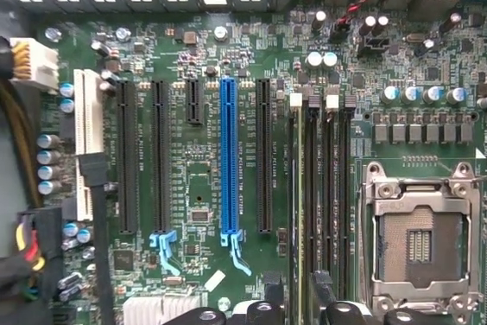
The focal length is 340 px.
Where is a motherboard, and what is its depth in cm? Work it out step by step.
Location: (271, 149)
Opposite edges: (43, 192), (486, 183)
Size in pixels = sqrt((486 - 43)^2 + (192 - 183)^2) = 443 px
True size ≈ 27.2 cm
Distance = focal length * true size / size in pixels = 340 * 27.2 / 443 = 20.9 cm
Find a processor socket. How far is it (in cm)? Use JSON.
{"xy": [420, 241], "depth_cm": 21.2}
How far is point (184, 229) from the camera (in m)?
0.211
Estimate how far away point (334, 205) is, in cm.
21.0
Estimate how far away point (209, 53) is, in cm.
20.7
